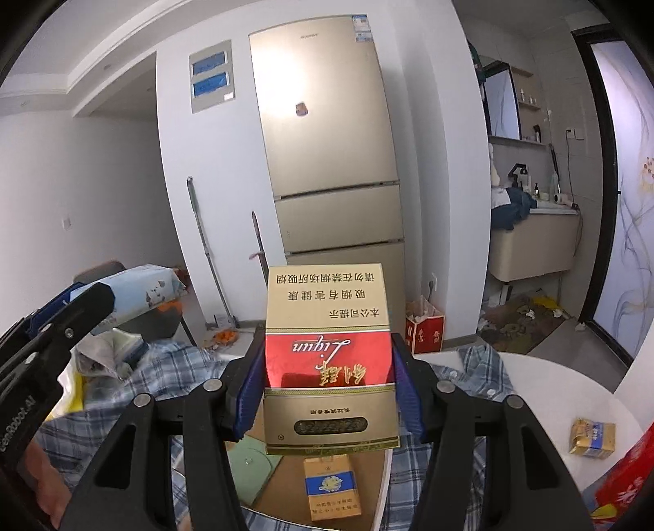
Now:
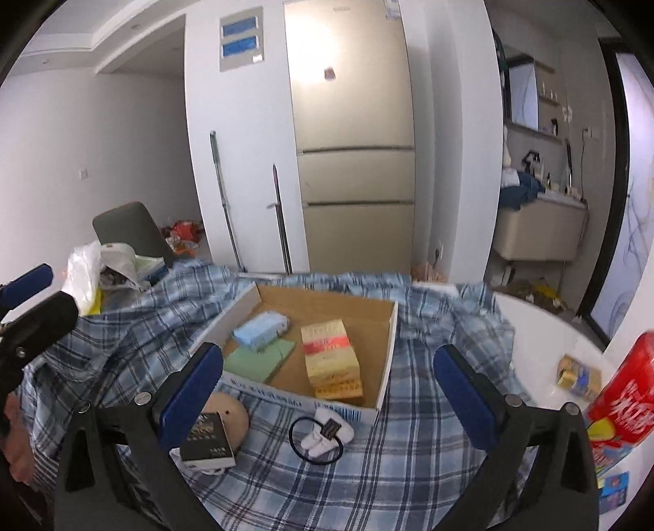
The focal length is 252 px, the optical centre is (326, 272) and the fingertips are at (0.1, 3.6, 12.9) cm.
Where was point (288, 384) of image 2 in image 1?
[278, 507]
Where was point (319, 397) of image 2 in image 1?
[314, 518]
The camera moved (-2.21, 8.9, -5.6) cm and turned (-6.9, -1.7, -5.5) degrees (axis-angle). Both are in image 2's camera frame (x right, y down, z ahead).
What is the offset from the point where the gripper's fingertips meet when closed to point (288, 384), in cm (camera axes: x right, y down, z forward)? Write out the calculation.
Match in image 1: (278, 507)
Lens distortion: too large to triangulate
Depth by eye ~ 28.5 cm
Right of the camera ~ -4.6 cm
Down from the camera ~ 13.7 cm
From the fingertips = (right, down, depth) - fingertips = (-4.6, 13.7, 28.5) - (0.1, 3.6, 12.9) = (-4.7, 10.1, 15.6) cm
If I closed now, would that point be between the fingertips? no
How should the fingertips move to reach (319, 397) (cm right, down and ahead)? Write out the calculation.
Match in image 1: (314, 518)
Lens distortion: too large to triangulate
Depth by eye ~ 24.6 cm
Right of the camera ~ -0.8 cm
Down from the camera ~ 13.3 cm
From the fingertips = (right, down, depth) - fingertips = (-0.8, 13.3, 24.6) - (0.1, 3.6, 12.9) = (-0.9, 9.7, 11.7) cm
If I closed now, would that point be between the fingertips? no
